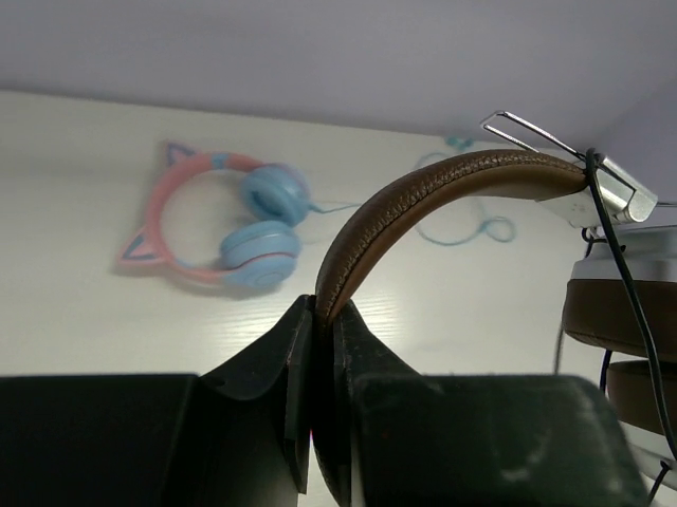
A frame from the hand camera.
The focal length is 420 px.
The photo places the spot at column 603, row 96 at a depth of 68.7cm.
From where the picture was taken, the spot at column 644, row 24 is about 56.0cm away.
The distance from the camera to the spot at column 3, row 172 comes out to 45.1cm.
The camera sees the spot at column 121, row 418 at a depth of 3.2cm.
Of the spot at column 488, row 320 and the spot at column 456, row 20, the one sitting further away is the spot at column 488, row 320.
Along the camera's viewing axis, the spot at column 407, row 51 is 53.7cm out.
